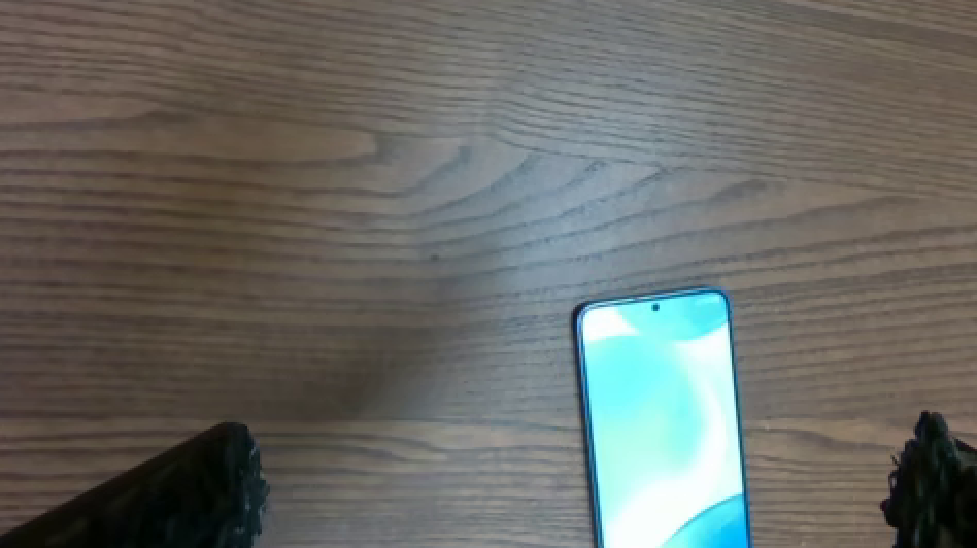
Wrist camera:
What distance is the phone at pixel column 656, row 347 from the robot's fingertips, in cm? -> 21.7
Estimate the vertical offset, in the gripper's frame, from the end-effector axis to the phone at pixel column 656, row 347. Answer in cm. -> 11.4 down
